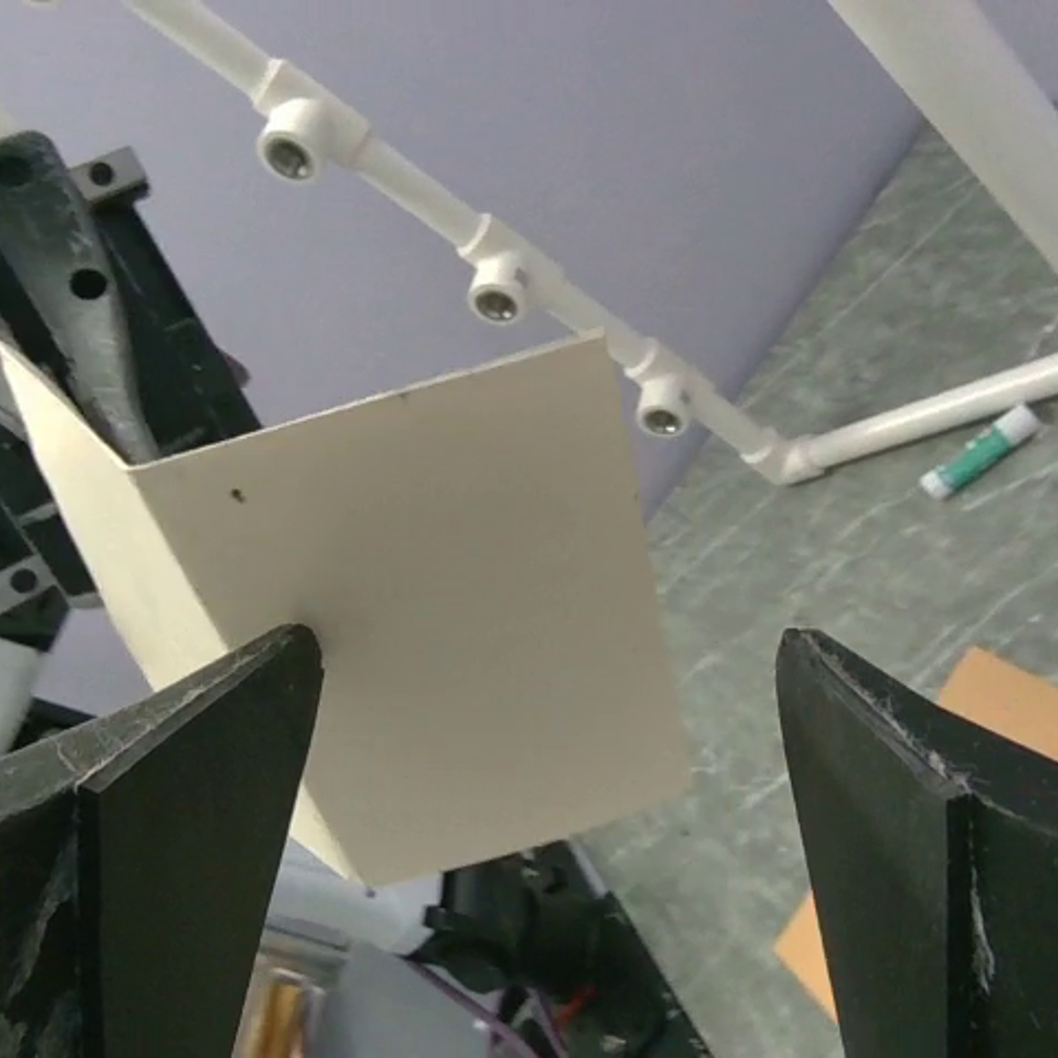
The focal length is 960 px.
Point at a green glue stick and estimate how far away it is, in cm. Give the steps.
Location: (1019, 424)
Endpoints: (929, 493), (1032, 414)
Apparent size = √((1032 − 929)² + (493 − 414)²) = 130 px
Physical size ≈ 8.1 cm
Distance = focal length × physical size / apparent size = 960 × 8.1 / 130 = 59.8 cm
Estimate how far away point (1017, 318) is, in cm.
68.0
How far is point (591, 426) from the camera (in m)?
0.14
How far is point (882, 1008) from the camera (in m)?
0.10
